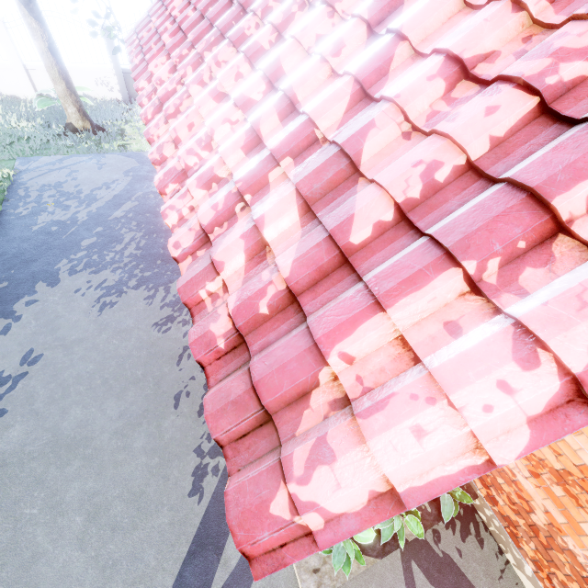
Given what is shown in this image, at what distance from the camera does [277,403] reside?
1670 millimetres

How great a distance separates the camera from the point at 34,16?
8375 millimetres

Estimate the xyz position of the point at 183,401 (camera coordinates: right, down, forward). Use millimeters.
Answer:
(-1928, 1864, 5121)

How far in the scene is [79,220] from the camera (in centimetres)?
772

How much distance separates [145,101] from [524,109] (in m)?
5.39

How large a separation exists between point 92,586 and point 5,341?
170 inches

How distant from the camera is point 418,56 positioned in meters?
2.10

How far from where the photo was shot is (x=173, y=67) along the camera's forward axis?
4664 mm

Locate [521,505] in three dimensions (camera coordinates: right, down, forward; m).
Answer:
(3.00, 2.79, 3.88)

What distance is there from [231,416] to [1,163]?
39.8 ft

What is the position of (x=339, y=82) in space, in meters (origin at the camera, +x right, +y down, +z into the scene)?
(0.36, -1.68, 2.33)

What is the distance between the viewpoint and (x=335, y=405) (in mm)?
1551

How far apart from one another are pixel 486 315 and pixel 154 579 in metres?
4.96

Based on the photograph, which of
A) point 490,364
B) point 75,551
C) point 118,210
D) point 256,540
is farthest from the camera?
point 118,210

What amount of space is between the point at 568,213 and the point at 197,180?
9.23 ft

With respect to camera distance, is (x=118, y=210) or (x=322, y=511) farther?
(x=118, y=210)

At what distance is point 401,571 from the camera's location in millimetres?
4039

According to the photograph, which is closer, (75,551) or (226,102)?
(226,102)

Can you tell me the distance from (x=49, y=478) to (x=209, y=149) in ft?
16.5

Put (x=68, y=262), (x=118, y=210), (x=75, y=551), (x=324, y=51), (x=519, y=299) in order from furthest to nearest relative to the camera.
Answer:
(x=118, y=210)
(x=68, y=262)
(x=75, y=551)
(x=324, y=51)
(x=519, y=299)

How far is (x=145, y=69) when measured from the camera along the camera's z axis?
5.52 metres

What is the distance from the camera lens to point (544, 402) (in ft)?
3.64

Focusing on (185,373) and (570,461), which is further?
(185,373)
